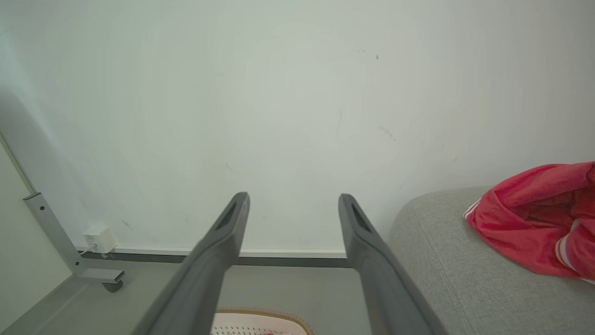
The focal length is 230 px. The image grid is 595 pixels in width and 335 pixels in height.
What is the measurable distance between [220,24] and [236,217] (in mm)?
571

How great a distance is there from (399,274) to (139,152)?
809 mm

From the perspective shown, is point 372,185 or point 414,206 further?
point 372,185

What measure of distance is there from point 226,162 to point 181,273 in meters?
0.611

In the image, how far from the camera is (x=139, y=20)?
1.703ft

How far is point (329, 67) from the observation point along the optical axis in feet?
1.634

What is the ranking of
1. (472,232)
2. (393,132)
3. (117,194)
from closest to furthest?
(472,232) < (393,132) < (117,194)

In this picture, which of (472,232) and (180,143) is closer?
(472,232)

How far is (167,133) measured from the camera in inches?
25.09

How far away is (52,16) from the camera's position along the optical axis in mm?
546

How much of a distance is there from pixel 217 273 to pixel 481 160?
2.160 feet

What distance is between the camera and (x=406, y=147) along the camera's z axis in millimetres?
544

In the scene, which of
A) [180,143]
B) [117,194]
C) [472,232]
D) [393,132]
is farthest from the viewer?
[117,194]

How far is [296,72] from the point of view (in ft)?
1.688

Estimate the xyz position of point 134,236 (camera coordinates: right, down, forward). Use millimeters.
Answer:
(-622, 195, 856)

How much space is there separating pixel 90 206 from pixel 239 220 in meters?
1.048

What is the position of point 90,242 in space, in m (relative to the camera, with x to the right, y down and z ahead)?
(-0.793, 0.219, 0.846)

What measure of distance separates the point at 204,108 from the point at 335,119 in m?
0.341

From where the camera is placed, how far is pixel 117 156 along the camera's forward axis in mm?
703

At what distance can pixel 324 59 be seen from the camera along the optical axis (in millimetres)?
493

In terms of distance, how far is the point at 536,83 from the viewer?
43.5 cm

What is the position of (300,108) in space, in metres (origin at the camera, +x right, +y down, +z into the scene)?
(0.012, -0.188, 0.548)

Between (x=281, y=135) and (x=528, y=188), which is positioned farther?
(x=281, y=135)
